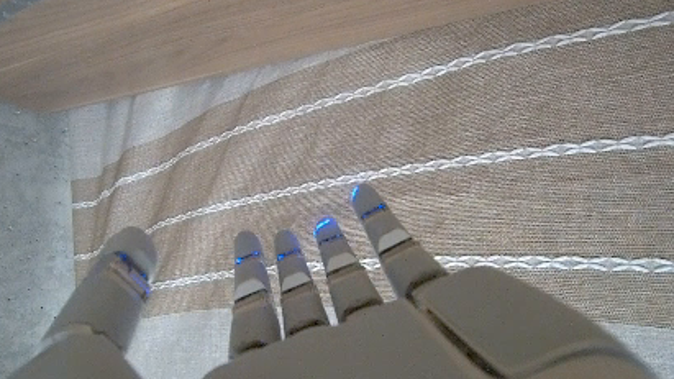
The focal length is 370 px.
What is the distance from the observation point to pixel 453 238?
0.440m

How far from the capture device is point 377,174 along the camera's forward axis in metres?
0.490

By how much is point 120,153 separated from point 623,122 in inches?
30.86

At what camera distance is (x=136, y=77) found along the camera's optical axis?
24.25 inches

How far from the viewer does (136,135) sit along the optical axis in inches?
27.46

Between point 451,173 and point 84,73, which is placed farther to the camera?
point 84,73

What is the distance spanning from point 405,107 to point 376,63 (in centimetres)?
7.2

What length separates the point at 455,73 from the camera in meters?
0.469

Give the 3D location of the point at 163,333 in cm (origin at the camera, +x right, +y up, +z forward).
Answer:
(-32.8, -24.9, 63.5)

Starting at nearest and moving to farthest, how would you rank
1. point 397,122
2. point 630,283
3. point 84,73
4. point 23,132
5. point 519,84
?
point 630,283, point 519,84, point 397,122, point 84,73, point 23,132

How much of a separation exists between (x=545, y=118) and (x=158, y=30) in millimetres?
467

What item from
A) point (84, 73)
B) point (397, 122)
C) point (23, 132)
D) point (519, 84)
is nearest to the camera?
point (519, 84)

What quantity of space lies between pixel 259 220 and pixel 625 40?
46.1cm

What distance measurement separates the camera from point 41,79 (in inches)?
24.41

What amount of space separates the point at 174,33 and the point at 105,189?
1.372 ft

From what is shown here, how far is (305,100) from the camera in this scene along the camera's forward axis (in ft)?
1.804

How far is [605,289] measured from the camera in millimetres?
380

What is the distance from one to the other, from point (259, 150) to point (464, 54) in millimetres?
301

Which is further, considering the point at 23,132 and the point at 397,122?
the point at 23,132

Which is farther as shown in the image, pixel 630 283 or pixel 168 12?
pixel 168 12

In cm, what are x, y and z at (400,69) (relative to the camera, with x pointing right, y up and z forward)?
(7.7, 13.6, 49.8)

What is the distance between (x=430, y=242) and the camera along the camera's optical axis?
0.450 metres

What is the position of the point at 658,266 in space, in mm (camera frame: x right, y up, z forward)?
(293, -68, 369)
